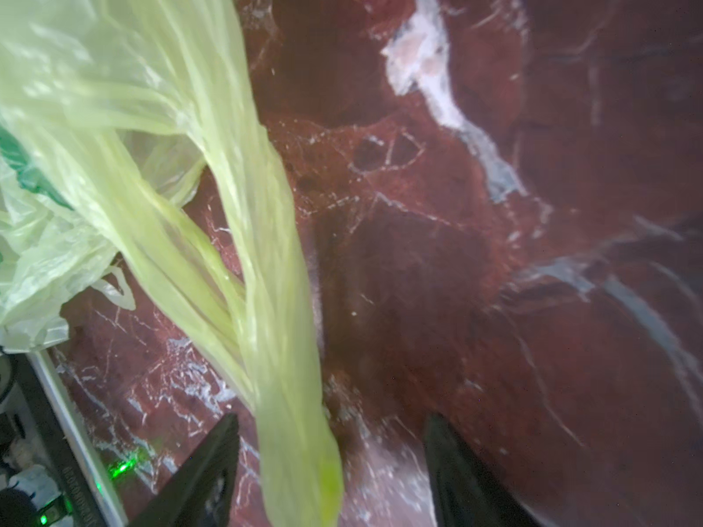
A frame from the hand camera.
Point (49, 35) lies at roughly 0.065m from the camera.
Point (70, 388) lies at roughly 0.169m from the camera.
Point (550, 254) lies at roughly 0.092m from the camera.
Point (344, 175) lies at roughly 0.111m from the camera.
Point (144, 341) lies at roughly 0.146m from the camera.
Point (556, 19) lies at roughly 0.090m from the camera.
